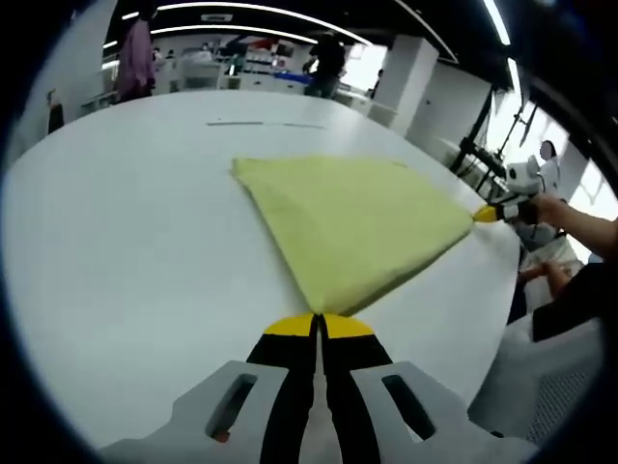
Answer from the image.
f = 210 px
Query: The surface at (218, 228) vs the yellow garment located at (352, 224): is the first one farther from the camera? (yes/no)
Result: no
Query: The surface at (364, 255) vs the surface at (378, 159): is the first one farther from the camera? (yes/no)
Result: no
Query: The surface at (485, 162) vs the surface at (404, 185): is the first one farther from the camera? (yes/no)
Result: yes
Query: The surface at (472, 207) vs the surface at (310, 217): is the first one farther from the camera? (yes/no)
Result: yes
